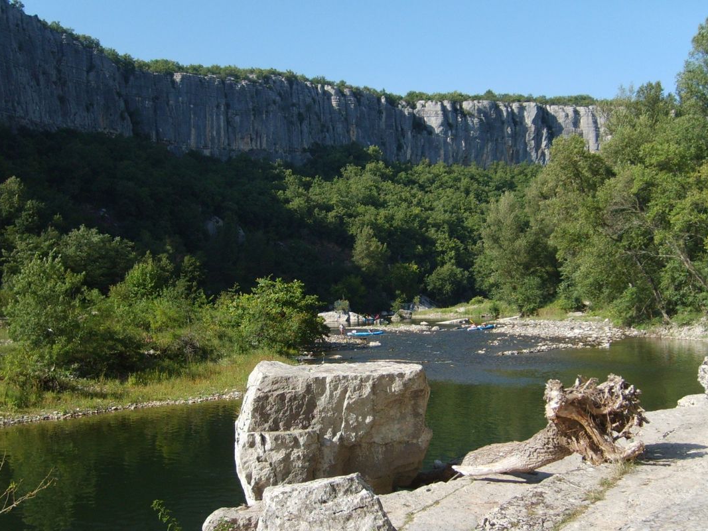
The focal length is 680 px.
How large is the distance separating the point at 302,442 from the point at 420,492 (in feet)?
5.88

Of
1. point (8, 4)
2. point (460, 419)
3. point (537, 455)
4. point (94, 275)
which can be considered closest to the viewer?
point (537, 455)

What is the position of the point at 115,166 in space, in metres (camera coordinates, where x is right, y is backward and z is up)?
(-24.21, -68.15, 10.05)

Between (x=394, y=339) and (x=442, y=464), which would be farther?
(x=394, y=339)

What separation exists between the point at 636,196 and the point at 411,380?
3192cm

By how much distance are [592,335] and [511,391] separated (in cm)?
1967

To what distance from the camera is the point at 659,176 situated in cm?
3585

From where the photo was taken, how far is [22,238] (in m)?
39.8

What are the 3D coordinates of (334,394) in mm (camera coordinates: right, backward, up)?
(-289, -10106, -1928)

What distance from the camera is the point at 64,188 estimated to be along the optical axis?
58.6 meters

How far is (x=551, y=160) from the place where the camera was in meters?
45.7

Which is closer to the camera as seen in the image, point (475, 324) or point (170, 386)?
point (170, 386)

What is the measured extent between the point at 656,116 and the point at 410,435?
4012 centimetres

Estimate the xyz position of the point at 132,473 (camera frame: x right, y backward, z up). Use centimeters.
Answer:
(-440, -1336, -413)

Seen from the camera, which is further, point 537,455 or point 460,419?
point 460,419

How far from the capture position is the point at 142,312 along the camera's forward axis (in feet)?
92.2

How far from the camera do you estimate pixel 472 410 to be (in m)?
18.1

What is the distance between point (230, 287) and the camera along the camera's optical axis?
59944mm

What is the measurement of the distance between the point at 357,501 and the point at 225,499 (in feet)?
21.6

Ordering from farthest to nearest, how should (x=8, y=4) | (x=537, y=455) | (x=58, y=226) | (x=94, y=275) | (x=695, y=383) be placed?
(x=8, y=4)
(x=58, y=226)
(x=94, y=275)
(x=695, y=383)
(x=537, y=455)

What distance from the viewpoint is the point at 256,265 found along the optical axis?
67.2m

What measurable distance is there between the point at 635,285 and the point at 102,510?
36013 mm

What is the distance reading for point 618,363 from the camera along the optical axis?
26652mm
